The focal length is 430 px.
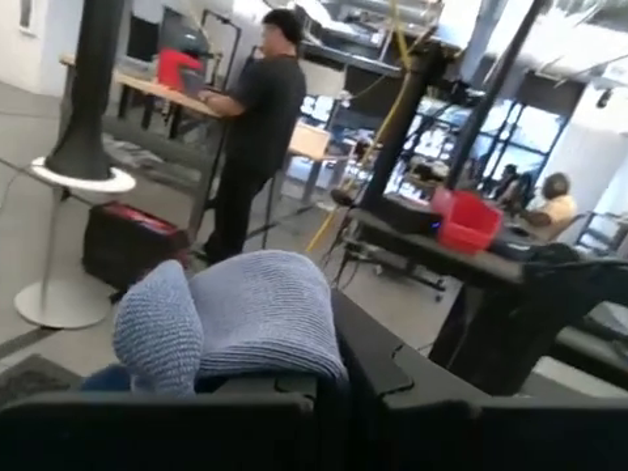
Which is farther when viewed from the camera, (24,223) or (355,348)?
(24,223)

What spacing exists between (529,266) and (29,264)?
2328mm

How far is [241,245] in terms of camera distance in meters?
2.685

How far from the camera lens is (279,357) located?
6.8 centimetres

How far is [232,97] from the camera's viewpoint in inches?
89.46

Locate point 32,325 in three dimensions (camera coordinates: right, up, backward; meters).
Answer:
(-1.198, -0.381, -1.686)

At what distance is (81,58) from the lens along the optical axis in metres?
1.508

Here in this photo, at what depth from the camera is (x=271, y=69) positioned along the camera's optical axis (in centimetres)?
222.5

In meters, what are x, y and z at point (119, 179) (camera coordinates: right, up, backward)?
(-0.825, 0.236, -1.732)

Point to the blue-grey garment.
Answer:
(262, 353)

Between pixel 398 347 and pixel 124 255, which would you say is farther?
pixel 124 255

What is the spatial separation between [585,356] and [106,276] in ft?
6.761

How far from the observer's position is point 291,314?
8.1 centimetres

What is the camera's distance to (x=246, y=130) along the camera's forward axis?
7.626 feet

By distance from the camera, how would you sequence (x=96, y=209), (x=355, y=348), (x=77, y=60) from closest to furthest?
(x=355, y=348) → (x=77, y=60) → (x=96, y=209)

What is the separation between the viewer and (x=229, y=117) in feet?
7.737

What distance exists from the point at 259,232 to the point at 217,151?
0.984m

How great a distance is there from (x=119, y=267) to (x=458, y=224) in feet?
5.751
